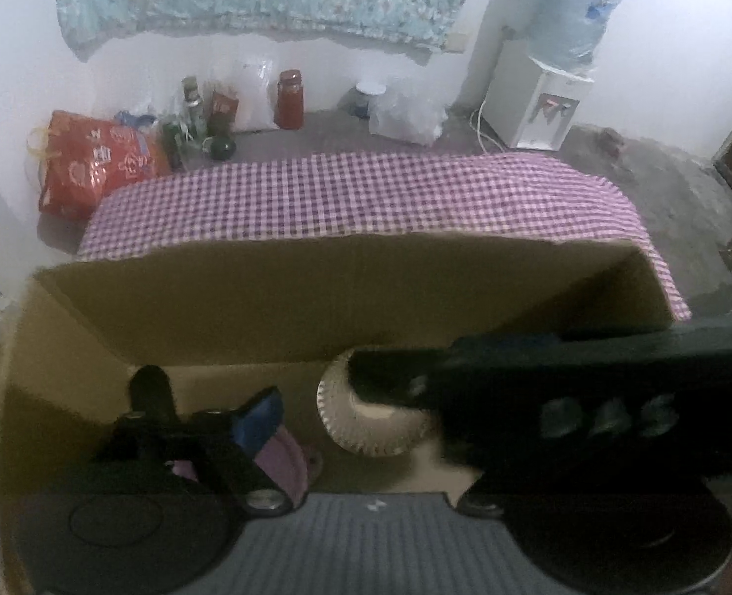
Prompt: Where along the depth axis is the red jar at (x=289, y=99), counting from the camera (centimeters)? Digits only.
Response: 106.0

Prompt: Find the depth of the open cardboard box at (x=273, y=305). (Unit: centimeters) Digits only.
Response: 17.8

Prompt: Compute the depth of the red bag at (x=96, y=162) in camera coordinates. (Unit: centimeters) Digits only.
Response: 59.6

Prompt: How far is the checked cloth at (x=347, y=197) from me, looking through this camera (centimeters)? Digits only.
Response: 32.2

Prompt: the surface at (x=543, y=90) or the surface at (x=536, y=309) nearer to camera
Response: surface at (x=536, y=309)

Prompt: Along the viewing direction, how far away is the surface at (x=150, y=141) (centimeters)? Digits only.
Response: 81.9

